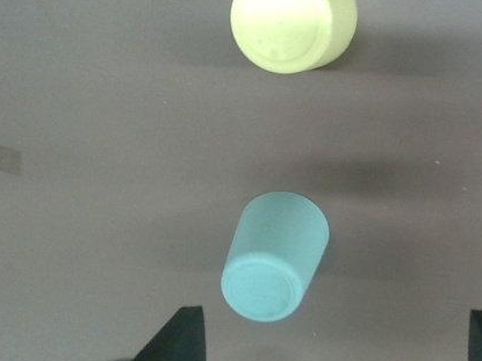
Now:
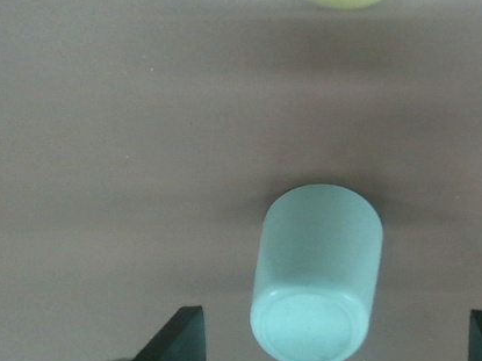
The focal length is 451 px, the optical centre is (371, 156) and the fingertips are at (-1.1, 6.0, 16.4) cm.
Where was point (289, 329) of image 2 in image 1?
[247, 290]
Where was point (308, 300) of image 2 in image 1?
[262, 271]
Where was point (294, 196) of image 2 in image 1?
[264, 198]
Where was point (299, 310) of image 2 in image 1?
[254, 277]
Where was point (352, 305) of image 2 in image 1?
[292, 278]
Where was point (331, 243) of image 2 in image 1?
[283, 233]
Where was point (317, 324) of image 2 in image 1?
[266, 288]
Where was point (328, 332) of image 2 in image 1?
[273, 295]
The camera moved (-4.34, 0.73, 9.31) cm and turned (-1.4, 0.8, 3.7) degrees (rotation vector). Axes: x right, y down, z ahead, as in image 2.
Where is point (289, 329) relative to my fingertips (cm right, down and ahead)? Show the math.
Same point in image 1: (247, 290)
Lens distortion: small
With the camera's turn undone = (247, 290) rotated by (1.4, -0.8, -3.7) degrees = (250, 286)
Shift in y = 286 − 329 = -43 px
Pixels from centre = 286 − 156 = 130 px
Depth = (focal length × move down − pixels from centre × move ahead) / shift = (451 × 0.73 − 130 × 9.31) / (-43) = (329.23 − 1210.3) / (-43) = -881.07 / (-43) = 20.5 cm
Right of the camera = (x − centre x) × depth / focal length = (289 − 371) × 20.5 / 451 = -3.7 cm
Down from the camera = (y − centre y) × depth / focal length = (329 − 156) × 20.5 / 451 = 7.9 cm
From the fingertips = (right, down, depth) − fingertips = (-3.7, 7.9, 20.5) − (-1.1, 6.0, 16.4) = (-2.6, 1.9, 4.1) cm
Would the fingertips close on that exact spot? no
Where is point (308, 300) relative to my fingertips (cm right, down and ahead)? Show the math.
Same point in image 1: (262, 271)
Lens distortion: small
With the camera's turn undone = (262, 271) rotated by (1.4, -0.8, -3.7) degrees = (263, 267)
Shift in x = 263 − 308 = -45 px
Pixels from centre = 263 − 371 = -108 px
Depth = (focal length × move right − pixels from centre × move ahead) / shift = (451 × (-4.34) − (-108) × 9.31) / (-45) = (-1957.34 − (-1005.48)) / (-45) = -951.86 / (-45) = 21.2 cm
Right of the camera = (x − centre x) × depth / focal length = (308 − 371) × 21.2 / 451 = -3.0 cm
Down from the camera = (y − centre y) × depth / focal length = (300 − 156) × 21.2 / 451 = 6.8 cm
From the fingertips = (right, down, depth) − fingertips = (-3.0, 6.8, 21.2) − (-1.1, 6.0, 16.4) = (-1.9, 0.8, 4.8) cm
Would the fingertips close on that exact spot? no
